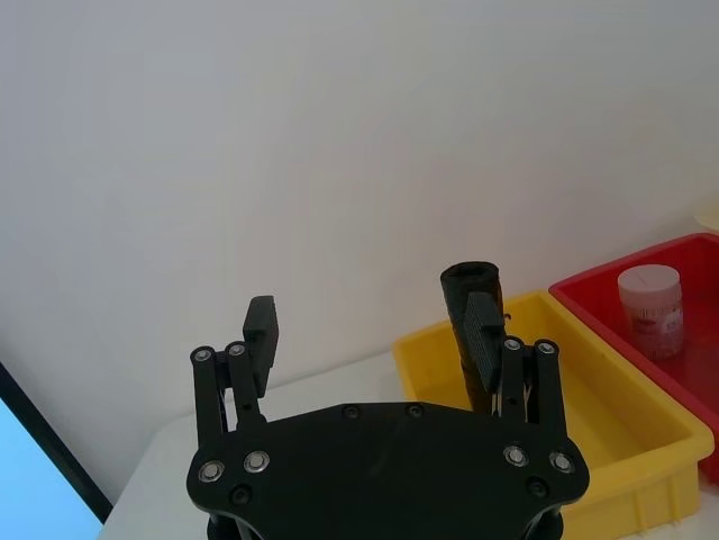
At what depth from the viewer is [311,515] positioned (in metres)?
0.10

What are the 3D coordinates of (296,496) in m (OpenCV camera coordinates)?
(-0.014, 0.051, 0.099)

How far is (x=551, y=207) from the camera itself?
1.771 ft

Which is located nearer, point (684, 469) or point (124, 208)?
point (684, 469)

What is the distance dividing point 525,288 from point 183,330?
433 mm

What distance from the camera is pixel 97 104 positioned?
0.45m

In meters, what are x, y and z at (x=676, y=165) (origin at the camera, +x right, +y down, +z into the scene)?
(0.401, -0.133, 0.551)

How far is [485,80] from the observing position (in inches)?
18.83

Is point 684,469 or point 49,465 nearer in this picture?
point 684,469

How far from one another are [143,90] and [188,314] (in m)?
0.25

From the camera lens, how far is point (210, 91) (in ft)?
1.50

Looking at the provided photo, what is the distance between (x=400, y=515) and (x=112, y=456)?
65.1 centimetres

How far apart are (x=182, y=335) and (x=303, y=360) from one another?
0.503 ft

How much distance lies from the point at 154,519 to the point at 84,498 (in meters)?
0.16

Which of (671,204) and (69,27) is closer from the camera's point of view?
(69,27)

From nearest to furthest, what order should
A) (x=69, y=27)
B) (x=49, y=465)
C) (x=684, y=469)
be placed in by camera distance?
(x=684, y=469), (x=69, y=27), (x=49, y=465)

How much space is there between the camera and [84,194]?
0.48 m

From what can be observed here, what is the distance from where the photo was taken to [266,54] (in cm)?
44.9

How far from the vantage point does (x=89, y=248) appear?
1.649 ft

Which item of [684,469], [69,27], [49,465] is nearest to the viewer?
[684,469]

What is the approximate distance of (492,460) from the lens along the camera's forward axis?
10.5cm

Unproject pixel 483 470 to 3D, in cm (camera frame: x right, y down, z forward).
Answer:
(2.9, 4.7, 10.3)

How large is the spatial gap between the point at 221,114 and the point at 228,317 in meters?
0.23
